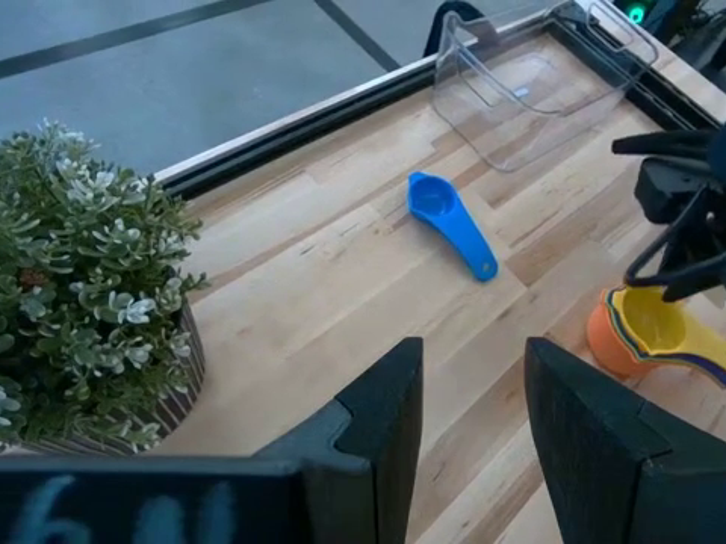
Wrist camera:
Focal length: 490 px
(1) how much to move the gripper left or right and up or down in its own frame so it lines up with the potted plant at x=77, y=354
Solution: 16.8 centimeters left; 5.0 centimeters down
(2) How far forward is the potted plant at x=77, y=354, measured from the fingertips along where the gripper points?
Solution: Roughly 9.2 centimeters
